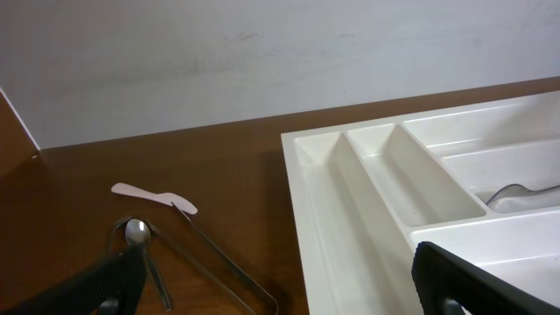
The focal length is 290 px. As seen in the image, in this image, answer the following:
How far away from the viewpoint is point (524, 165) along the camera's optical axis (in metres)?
0.34

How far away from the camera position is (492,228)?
24.9 centimetres

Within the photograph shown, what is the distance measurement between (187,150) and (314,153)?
257 mm

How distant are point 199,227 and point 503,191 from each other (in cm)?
37.1

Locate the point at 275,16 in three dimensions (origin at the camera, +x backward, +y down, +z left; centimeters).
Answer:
(-53.0, -26.6, 1.1)

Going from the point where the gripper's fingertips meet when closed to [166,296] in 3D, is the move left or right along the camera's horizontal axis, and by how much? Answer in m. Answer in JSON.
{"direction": "left", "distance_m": 0.115}

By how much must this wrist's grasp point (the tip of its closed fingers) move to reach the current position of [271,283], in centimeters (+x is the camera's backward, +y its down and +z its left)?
(-18.6, 9.0, 0.9)

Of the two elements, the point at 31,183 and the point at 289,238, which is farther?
the point at 31,183

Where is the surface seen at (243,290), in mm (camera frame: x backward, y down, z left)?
(-278, 131, 37)

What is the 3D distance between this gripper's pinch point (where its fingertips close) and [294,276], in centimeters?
20.7

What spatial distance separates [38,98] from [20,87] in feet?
0.11

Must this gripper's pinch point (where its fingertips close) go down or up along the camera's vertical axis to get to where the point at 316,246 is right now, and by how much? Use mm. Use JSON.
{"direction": "down", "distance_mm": 44}

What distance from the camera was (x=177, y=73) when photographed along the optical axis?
1.883 ft

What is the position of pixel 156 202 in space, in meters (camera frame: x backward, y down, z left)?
(-0.420, 0.066, 0.185)

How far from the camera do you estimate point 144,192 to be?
0.44 m

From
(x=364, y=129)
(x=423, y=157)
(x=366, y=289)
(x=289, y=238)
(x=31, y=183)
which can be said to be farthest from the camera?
(x=31, y=183)

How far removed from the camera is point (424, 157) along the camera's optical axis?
0.35 meters

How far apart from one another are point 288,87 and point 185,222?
35.1cm

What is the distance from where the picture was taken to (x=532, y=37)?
56.0 centimetres

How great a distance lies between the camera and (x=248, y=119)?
0.63 meters

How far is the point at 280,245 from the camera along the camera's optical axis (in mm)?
320

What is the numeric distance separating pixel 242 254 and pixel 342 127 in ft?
0.77

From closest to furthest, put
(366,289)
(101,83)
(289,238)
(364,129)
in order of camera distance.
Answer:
(366,289)
(289,238)
(364,129)
(101,83)

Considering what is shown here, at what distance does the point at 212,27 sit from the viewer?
0.54m

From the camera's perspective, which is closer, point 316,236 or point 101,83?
point 316,236

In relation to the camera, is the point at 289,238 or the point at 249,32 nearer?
the point at 289,238

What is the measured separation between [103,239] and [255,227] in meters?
0.20
